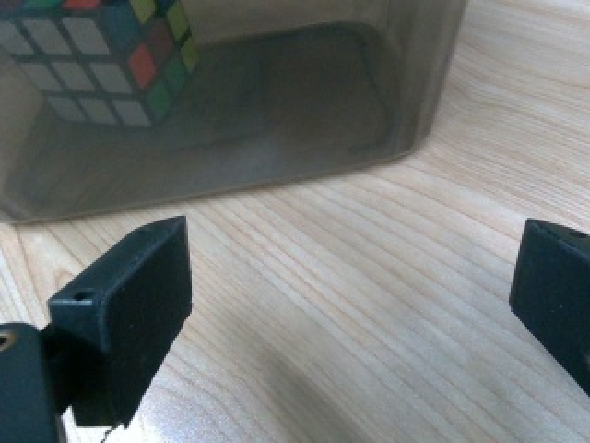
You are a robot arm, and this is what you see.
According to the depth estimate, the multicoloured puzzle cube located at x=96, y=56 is 110 millimeters from the camera.
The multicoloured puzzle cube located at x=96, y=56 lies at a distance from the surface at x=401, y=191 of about 111 millimeters.
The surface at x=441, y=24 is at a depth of 114 millimeters.
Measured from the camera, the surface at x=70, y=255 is 161 millimeters away.
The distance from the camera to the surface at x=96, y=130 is 131 millimeters.
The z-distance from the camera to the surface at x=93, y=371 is 66 millimeters.
